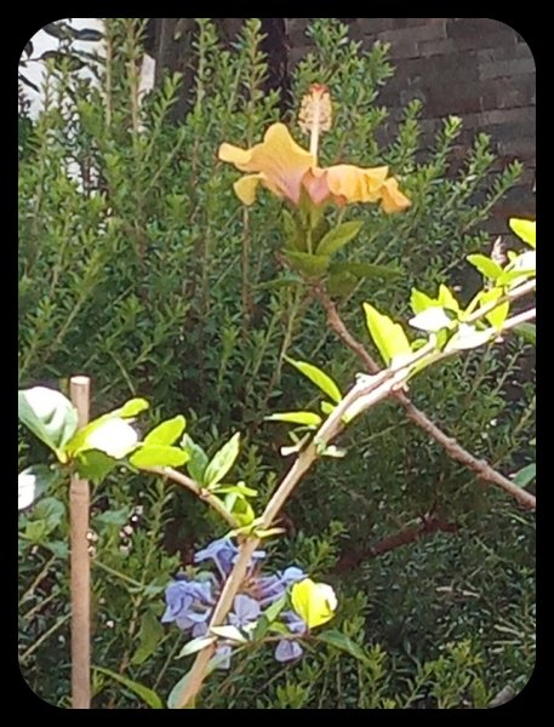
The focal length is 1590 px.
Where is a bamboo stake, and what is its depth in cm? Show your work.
Position in the image: (79, 565)
Edges: (79, 376), (79, 708)
Size in the image = 708 - 376 = 332 px
Real size ≈ 20.6 cm
Distance = focal length × real size / size in the image = 1590 × 20.6 / 332 = 98.7 cm
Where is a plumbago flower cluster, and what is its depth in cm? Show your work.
Position in the image: (247, 605)
Edges: (165, 597), (333, 611)
Size in the image = √((333 - 165)² + (611 - 597)²) = 169 px
Real size ≈ 11.2 cm
Distance = focal length × real size / size in the image = 1590 × 11.2 / 169 = 105.4 cm
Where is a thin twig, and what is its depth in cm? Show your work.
Position in the image: (421, 416)
Edges: (314, 290), (535, 505)
Size in the image = √((535 - 314)² + (505 - 290)²) = 308 px
Real size ≈ 20.3 cm
Distance = focal length × real size / size in the image = 1590 × 20.3 / 308 = 104.8 cm
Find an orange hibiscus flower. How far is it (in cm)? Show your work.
Position in the image: (307, 175)
Edges: (220, 155), (409, 201)
Size in the image = √((409 - 220)² + (201 - 155)²) = 195 px
Real size ≈ 12.0 cm
Distance = focal length × real size / size in the image = 1590 × 12.0 / 195 = 97.8 cm
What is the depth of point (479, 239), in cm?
149.1
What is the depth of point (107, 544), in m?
1.187
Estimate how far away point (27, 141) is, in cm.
131.8
